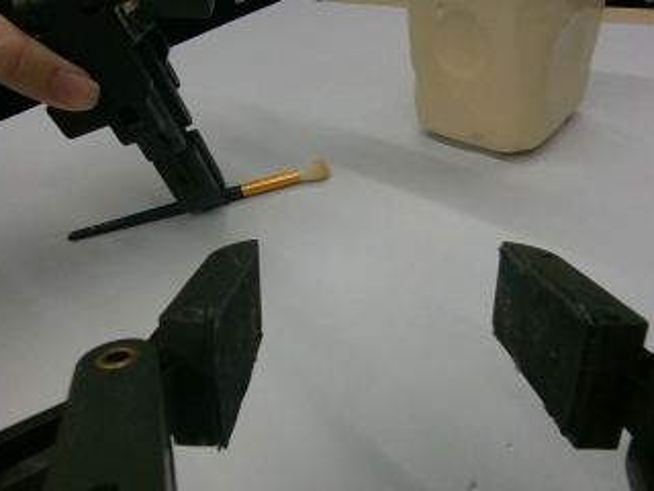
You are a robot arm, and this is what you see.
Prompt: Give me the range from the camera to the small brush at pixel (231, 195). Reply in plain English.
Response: The small brush at pixel (231, 195) sits 26.4 cm from the camera.

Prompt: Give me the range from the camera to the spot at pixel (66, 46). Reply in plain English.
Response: The spot at pixel (66, 46) sits 18.6 cm from the camera.

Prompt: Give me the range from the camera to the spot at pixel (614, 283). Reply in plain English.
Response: The spot at pixel (614, 283) sits 17.2 cm from the camera.

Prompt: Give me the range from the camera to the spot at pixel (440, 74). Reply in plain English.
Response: The spot at pixel (440, 74) sits 23.7 cm from the camera.

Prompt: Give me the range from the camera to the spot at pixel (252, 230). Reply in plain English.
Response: The spot at pixel (252, 230) sits 24.3 cm from the camera.

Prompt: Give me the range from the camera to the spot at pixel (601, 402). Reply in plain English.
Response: The spot at pixel (601, 402) sits 7.1 cm from the camera.

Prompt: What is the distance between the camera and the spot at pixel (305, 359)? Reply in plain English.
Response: In camera coordinates, the spot at pixel (305, 359) has a depth of 17.5 cm.

